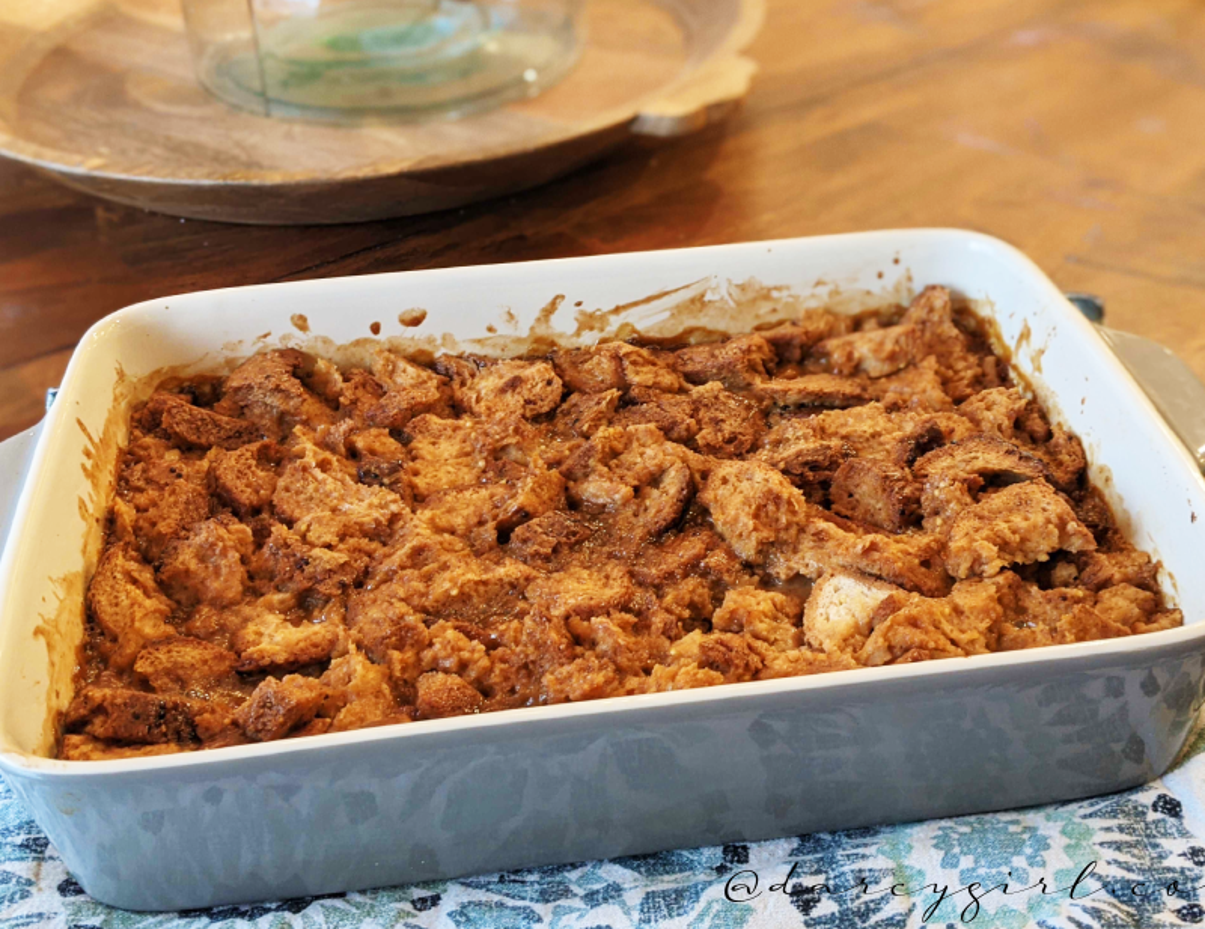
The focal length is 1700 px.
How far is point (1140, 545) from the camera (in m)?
0.511
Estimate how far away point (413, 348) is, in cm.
58.2
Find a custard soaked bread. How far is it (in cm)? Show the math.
Position in the image: (588, 529)
Edge pixels: (91, 589), (1085, 484)
Apparent span = sqrt((1085 - 91)^2 + (589 - 484)^2) = 1000 px
Actual span ≈ 30.0 cm
Depth = focal length * actual span / apparent span = 1700 * 30.0 / 1000 = 51.0 cm
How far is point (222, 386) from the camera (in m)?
0.569
